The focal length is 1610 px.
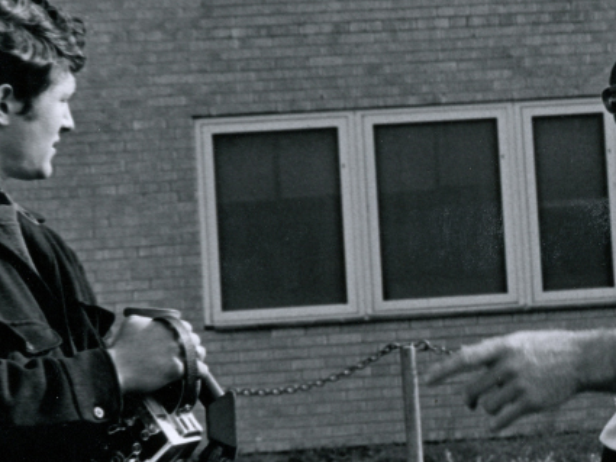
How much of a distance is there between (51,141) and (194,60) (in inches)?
315

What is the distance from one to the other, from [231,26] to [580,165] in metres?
2.47

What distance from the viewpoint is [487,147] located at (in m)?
10.7

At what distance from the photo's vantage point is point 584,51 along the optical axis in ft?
34.4

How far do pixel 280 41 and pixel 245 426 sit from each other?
8.35ft

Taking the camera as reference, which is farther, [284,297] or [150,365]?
[284,297]

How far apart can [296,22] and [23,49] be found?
806 centimetres

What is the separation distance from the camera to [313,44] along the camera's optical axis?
10.7 metres

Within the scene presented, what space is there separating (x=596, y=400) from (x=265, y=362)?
2.20 m

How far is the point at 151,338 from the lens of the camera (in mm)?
2633

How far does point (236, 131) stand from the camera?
1076 centimetres

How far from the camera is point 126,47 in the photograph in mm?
10736

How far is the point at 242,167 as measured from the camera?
426 inches

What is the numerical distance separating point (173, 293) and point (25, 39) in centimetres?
804

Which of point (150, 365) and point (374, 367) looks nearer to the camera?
point (150, 365)

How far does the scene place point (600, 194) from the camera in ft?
35.0

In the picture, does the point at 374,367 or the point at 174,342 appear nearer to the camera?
the point at 174,342

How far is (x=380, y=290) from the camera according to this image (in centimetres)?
1071

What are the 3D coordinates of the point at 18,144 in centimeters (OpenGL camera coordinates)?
(-47, 14, -275)

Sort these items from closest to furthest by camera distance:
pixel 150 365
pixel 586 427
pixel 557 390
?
1. pixel 557 390
2. pixel 150 365
3. pixel 586 427

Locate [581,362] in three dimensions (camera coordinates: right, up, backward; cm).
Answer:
(29, -14, -168)

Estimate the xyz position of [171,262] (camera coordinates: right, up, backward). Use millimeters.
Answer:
(-880, -211, -10723)

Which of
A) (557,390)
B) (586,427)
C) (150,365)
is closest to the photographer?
(557,390)
